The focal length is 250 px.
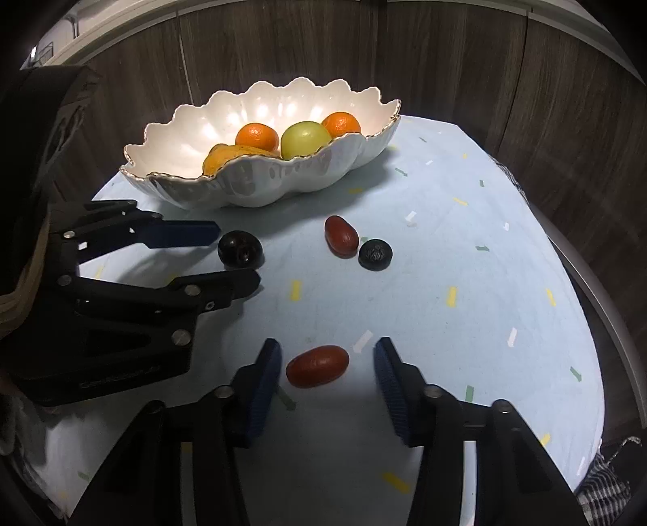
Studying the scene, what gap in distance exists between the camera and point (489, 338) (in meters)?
0.123

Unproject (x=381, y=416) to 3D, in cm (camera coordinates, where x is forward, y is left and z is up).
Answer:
(10.4, -2.6, -6.6)

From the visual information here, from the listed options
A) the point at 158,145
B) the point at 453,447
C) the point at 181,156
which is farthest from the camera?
the point at 181,156

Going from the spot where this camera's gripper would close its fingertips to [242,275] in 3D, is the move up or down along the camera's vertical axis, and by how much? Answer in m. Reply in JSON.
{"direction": "up", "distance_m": 0.038}

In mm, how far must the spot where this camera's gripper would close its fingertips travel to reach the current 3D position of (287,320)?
28

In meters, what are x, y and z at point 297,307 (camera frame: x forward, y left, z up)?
(0.142, 0.017, -0.017)

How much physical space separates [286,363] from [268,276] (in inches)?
2.28

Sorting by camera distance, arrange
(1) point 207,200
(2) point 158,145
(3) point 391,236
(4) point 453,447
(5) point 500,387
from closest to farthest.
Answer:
(4) point 453,447 → (5) point 500,387 → (1) point 207,200 → (3) point 391,236 → (2) point 158,145

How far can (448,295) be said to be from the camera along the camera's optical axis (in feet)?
0.469

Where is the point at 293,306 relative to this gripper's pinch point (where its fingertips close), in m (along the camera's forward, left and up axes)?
(0.013, 0.020, 0.020)

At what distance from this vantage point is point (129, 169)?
0.145 metres

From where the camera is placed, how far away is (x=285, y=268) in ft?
0.522

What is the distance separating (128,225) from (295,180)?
110 mm

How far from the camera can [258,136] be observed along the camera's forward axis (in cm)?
20.2

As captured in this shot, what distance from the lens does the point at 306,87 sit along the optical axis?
27.4cm

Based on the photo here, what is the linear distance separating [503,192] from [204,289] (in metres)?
0.286

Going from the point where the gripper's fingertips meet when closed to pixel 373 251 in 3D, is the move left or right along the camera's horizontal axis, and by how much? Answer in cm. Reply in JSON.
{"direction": "right", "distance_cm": 2.8}

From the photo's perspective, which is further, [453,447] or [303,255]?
[303,255]

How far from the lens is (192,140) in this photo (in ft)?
0.828

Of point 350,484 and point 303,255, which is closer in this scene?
point 350,484

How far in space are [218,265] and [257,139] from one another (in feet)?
0.423

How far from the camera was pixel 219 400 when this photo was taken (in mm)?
69

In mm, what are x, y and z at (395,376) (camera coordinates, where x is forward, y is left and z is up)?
(82, -24, -35)

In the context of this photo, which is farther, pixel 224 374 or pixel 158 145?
pixel 158 145

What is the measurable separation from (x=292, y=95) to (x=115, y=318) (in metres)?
0.347

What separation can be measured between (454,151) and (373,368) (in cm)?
29.4

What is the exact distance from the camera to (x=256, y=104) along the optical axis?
0.929 ft
